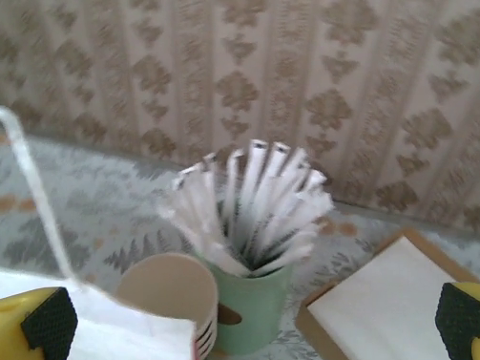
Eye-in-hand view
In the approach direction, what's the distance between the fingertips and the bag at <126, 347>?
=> Approx. 10.4 centimetres
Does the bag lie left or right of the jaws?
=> Left
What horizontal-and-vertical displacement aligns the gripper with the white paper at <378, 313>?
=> 15.1 centimetres to the right, 28.1 centimetres down
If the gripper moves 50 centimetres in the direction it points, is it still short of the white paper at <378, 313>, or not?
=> No
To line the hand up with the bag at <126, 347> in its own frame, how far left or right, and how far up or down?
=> 8.6 centimetres to the left, 14.8 centimetres down
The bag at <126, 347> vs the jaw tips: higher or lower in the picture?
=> Lower
